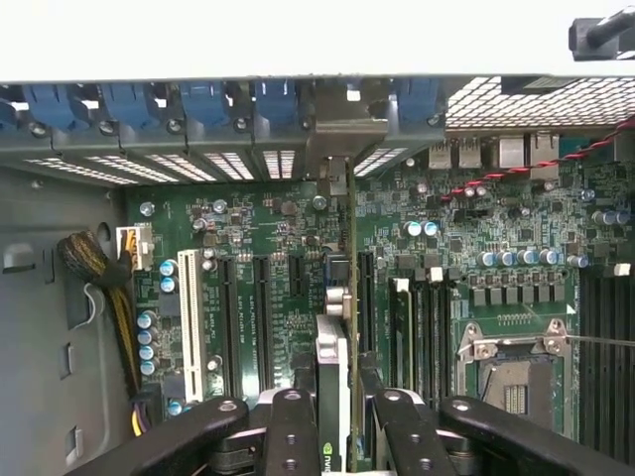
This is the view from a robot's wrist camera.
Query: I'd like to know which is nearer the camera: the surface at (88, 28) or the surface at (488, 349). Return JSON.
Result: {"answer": "surface at (88, 28)"}
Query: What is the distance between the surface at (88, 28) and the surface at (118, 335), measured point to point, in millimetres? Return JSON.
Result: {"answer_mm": 179}
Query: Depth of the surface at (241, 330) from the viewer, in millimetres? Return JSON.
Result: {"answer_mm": 232}
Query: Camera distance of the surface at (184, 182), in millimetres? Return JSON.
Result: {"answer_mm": 220}
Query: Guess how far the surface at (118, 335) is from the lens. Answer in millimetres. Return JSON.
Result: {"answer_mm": 215}
